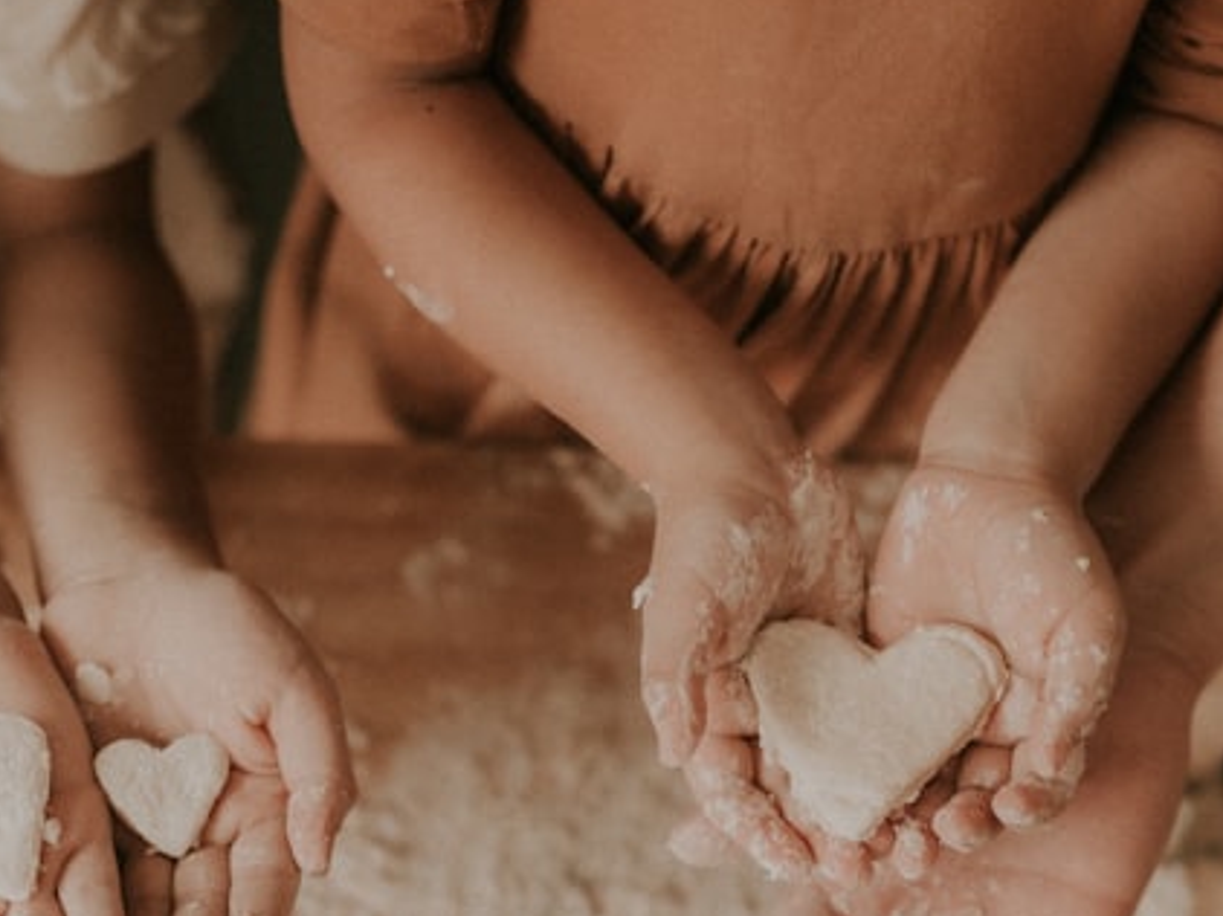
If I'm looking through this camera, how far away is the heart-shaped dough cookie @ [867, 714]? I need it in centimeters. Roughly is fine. 70
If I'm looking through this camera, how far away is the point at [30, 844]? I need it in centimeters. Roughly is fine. 67
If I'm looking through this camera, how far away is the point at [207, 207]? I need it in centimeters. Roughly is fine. 89
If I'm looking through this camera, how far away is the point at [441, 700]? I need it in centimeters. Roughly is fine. 80
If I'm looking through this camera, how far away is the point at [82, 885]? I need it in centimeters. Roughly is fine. 68
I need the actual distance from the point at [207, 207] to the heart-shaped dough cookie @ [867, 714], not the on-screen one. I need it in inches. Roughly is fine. 13
